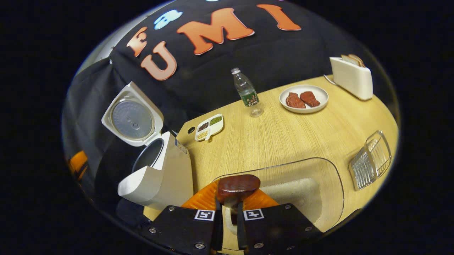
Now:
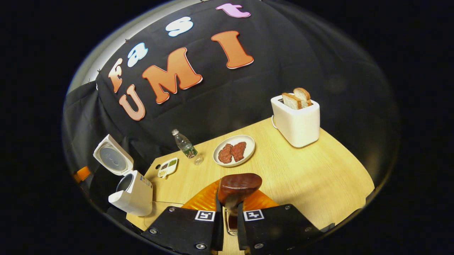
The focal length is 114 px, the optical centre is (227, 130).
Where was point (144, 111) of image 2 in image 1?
[175, 65]
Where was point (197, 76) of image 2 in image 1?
[248, 29]
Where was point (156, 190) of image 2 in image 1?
[195, 160]
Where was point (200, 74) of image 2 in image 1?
[251, 28]
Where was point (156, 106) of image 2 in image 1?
[192, 58]
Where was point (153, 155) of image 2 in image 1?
[179, 121]
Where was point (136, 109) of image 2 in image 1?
[164, 67]
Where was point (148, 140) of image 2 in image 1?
[175, 103]
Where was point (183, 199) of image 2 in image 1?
[256, 160]
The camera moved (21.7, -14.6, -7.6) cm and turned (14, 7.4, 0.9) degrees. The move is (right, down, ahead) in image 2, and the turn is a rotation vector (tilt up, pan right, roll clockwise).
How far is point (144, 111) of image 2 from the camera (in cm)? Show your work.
In image 1: (175, 65)
Lens distortion: too large to triangulate
Estimated depth ≈ 69.3 cm
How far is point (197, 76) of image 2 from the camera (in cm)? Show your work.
In image 1: (248, 29)
Lens distortion: too large to triangulate
Estimated depth ≈ 56.9 cm
